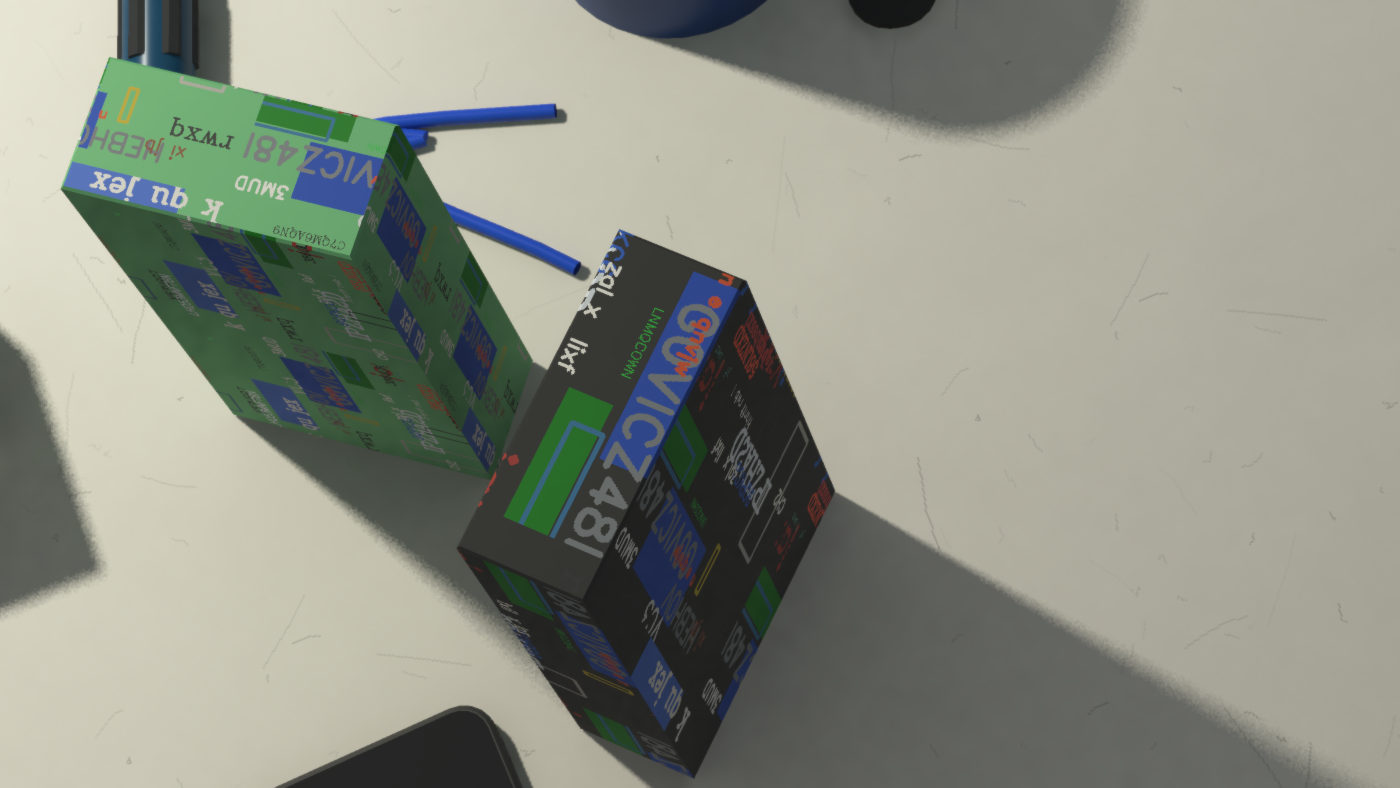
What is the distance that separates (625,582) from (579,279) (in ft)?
0.676

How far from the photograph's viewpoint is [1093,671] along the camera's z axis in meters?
1.303

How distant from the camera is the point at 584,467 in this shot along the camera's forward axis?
3.820ft

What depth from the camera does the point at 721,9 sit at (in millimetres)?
1375

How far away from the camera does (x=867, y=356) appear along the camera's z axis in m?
1.345

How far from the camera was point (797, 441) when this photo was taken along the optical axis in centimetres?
127.5

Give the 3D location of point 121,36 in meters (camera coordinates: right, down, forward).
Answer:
(-0.172, -0.106, 1.399)

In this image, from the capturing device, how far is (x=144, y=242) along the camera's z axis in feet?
4.026

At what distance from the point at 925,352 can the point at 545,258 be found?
115mm

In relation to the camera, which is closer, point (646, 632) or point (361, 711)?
point (646, 632)

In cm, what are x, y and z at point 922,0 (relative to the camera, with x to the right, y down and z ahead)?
(6.5, -11.5, 137.6)

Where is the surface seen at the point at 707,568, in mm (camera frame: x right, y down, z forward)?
(2, 46, 1242)

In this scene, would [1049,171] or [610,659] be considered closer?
[610,659]

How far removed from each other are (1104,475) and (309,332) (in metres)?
0.230

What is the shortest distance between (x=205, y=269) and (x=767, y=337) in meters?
0.150

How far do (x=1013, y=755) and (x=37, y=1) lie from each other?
38.3 cm

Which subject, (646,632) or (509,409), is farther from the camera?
(509,409)

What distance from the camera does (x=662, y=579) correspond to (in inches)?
47.52

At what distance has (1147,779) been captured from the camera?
4.234 ft

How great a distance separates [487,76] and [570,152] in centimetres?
3.6

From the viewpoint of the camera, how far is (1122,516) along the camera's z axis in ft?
4.320
